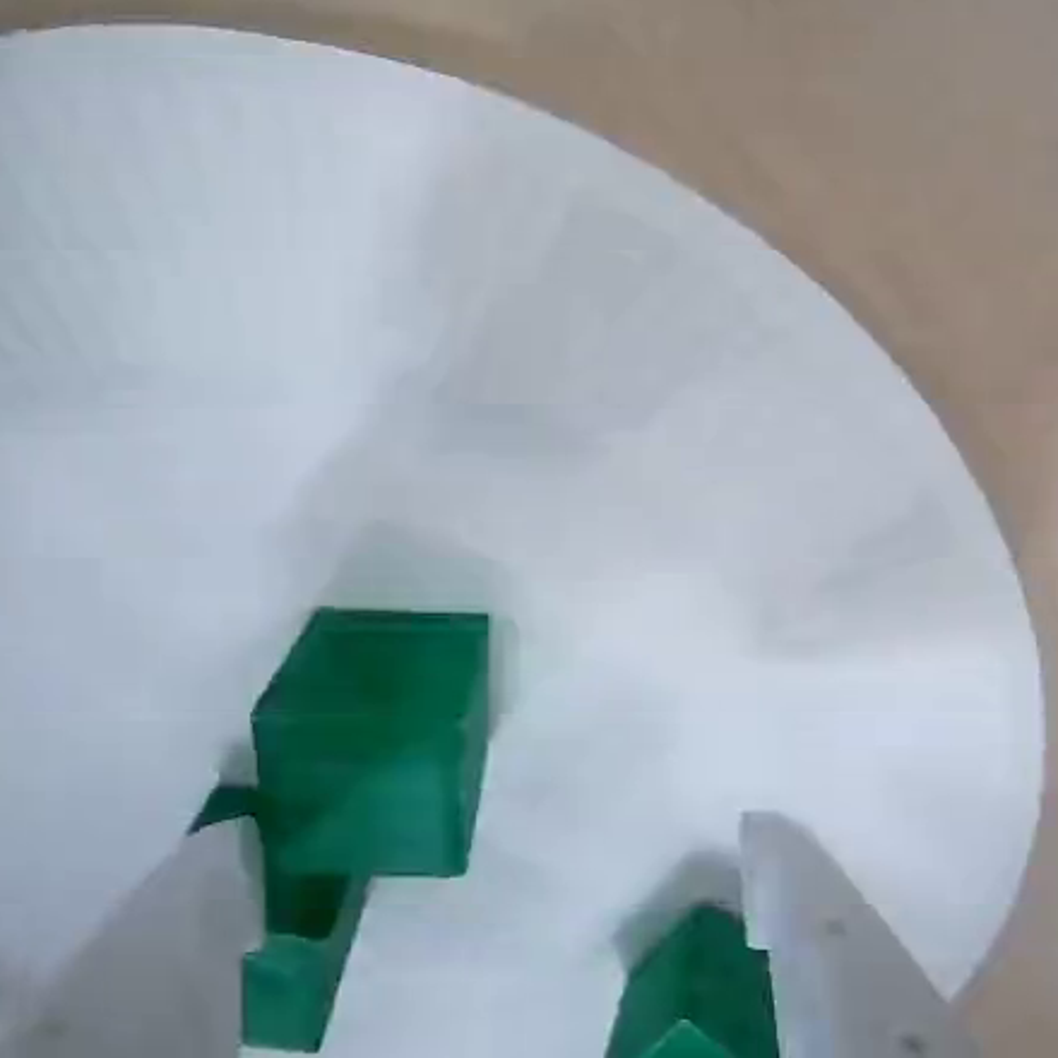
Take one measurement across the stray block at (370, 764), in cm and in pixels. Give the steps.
Physical size ~ 3.3 cm
Edge pixels: (368, 873), (373, 611)
Size in the image = sqrt((373 - 368)**2 + (873 - 611)**2) = 262 px
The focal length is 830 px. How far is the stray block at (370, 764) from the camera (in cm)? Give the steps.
Depth = focal length * physical size / size in the image = 830 * 3.3 / 262 = 10.5 cm
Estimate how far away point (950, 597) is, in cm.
10.9
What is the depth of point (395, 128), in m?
0.086
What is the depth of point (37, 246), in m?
0.091
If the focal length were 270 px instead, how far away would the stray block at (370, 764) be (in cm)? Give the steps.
Depth = focal length * physical size / size in the image = 270 * 3.3 / 262 = 3.4 cm
